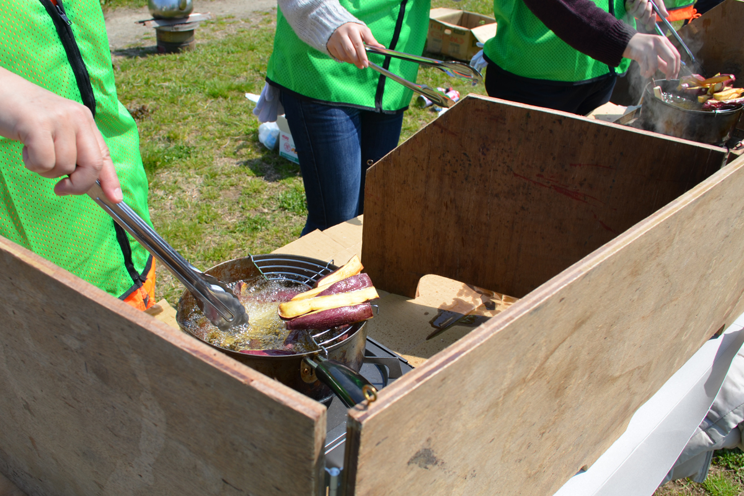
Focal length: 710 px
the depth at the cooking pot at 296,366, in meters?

0.789

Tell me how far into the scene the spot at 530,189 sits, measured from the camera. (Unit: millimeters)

1126

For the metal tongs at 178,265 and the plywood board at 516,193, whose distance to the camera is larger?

plywood board

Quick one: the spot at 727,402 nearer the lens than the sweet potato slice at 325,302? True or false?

False

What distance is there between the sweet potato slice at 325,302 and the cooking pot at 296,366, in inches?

3.9

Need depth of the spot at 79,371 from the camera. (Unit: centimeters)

67.9

